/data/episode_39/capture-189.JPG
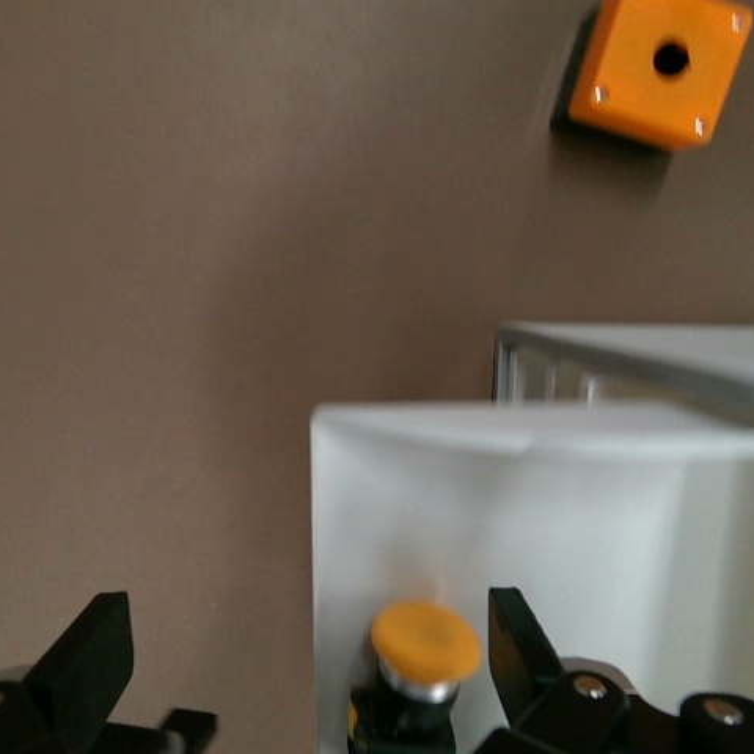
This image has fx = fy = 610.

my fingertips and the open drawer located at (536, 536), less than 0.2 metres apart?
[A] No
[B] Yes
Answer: B
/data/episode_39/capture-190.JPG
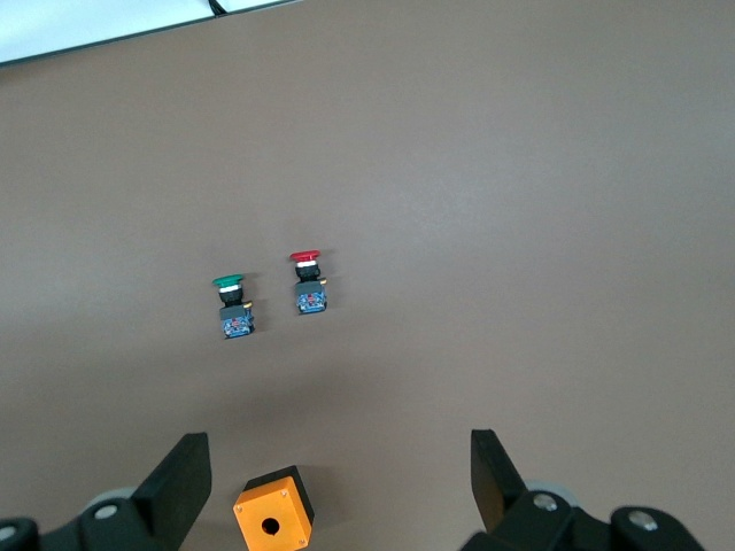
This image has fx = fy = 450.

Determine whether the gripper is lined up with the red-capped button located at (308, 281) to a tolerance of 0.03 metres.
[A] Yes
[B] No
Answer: B
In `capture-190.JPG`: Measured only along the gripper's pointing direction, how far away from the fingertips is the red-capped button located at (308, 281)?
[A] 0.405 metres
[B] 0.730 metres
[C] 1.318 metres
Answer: A
